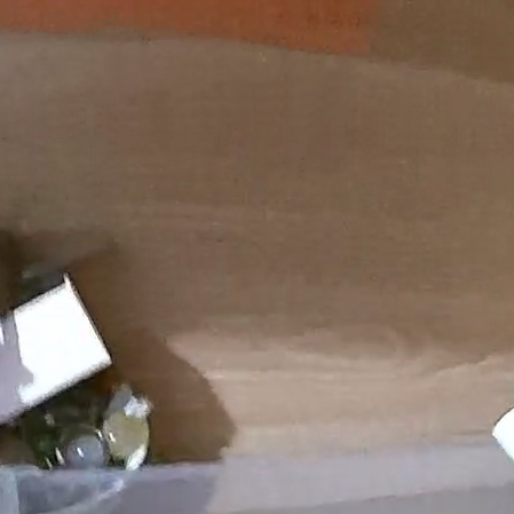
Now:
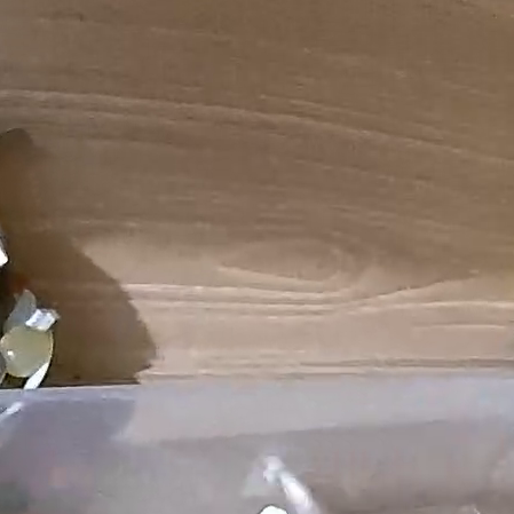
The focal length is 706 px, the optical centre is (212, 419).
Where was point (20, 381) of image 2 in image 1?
[121, 462]
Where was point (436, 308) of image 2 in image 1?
[487, 380]
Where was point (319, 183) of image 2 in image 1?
[375, 274]
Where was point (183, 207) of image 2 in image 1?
[256, 302]
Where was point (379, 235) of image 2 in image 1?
[431, 317]
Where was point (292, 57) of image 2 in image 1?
[345, 164]
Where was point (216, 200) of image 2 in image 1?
[285, 295]
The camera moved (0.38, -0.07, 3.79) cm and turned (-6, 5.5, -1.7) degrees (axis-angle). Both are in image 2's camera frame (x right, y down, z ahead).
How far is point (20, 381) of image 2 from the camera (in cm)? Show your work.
In image 1: (121, 462)
Lens distortion: too large to triangulate
Depth ≈ 24.4 cm
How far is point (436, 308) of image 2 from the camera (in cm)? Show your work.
In image 1: (487, 380)
Lens distortion: too large to triangulate
Depth ≈ 37.4 cm
